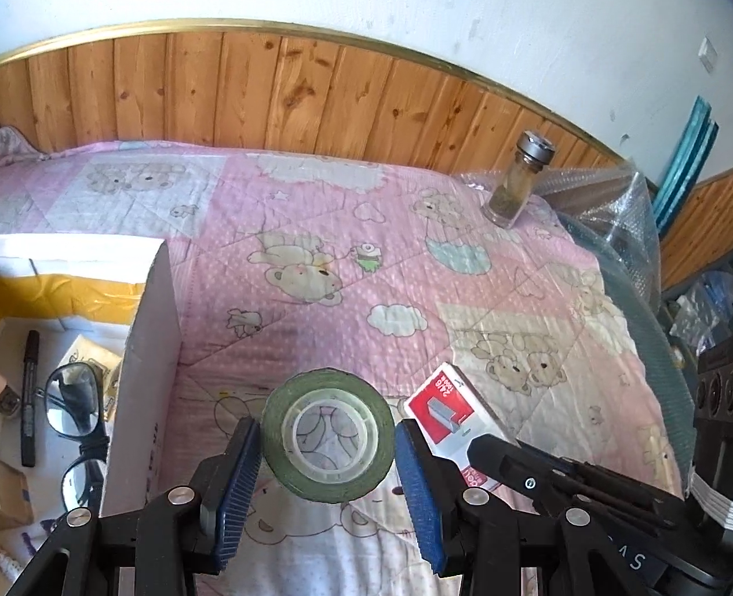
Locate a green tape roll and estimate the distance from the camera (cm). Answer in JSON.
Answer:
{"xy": [328, 434], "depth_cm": 27.9}

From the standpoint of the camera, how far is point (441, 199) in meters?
0.619

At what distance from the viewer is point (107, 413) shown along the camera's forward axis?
8.04 inches

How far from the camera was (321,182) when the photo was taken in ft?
1.772

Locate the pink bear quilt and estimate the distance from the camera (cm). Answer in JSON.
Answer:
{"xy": [330, 252], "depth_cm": 43.3}

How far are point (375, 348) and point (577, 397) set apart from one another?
0.286 m

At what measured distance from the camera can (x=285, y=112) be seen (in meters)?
0.541

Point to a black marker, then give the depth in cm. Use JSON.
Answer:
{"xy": [30, 396], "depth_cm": 19.3}

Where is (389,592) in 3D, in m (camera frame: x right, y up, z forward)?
(0.025, -0.217, 0.200)

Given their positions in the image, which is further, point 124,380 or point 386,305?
point 386,305

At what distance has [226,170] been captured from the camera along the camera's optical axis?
19.67 inches

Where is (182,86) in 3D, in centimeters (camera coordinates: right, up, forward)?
(-28.2, 35.7, 45.3)

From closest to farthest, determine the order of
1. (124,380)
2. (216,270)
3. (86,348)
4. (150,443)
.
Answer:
1. (124,380)
2. (150,443)
3. (86,348)
4. (216,270)

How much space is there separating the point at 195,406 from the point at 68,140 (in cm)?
58.3

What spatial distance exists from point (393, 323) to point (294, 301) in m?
0.108

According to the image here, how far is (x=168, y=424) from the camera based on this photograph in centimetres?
24.0

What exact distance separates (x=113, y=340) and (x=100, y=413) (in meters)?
0.087

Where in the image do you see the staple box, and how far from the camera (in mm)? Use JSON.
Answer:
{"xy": [452, 414], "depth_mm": 178}

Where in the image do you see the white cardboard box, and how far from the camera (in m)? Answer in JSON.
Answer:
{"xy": [151, 356], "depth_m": 0.193}

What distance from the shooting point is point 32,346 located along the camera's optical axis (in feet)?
0.723

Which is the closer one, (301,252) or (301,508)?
(301,508)

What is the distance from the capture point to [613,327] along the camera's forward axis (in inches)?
21.07

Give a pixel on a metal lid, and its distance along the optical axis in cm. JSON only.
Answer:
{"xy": [536, 147], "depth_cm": 52.0}
